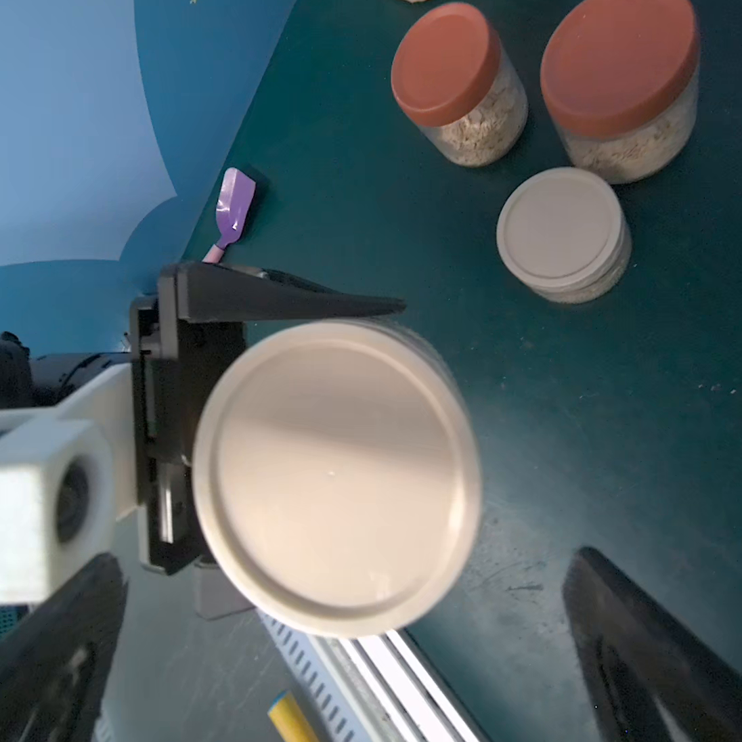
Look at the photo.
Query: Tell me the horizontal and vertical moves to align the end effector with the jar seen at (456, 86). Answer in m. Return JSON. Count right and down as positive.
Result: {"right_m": 0.086, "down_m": -0.082}
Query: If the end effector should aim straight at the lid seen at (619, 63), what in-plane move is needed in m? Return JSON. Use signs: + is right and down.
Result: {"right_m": 0.165, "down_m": -0.094}
